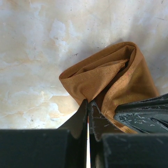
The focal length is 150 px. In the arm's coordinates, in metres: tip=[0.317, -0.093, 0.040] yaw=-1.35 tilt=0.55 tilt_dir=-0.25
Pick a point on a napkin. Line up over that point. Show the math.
Napkin: pixel (106, 76)
Where the gripper would land: (83, 92)
Error right in the image ≈ 0.015 m
Error up in the image ≈ 0.028 m
Image right, in the arm's axes = (cos(yaw), sin(yaw)) = (cos(-1.35), sin(-1.35)) = (0.219, -0.976)
Image up, in the arm's axes = (-sin(yaw), cos(yaw)) = (0.976, 0.219)
Move = error right × image right + error up × image up = 0.015 × (0.219, -0.976) + 0.028 × (0.976, 0.219) = (0.031, -0.009) m
Target = tip + move = (0.317, -0.093) + (0.031, -0.009) = (0.348, -0.102) m
Length of the move = √(0.031² + (-0.009)²) = 0.032 m
Lined up to begin with (within 0.02 m)? 0.032 ≥ 0.02, so no
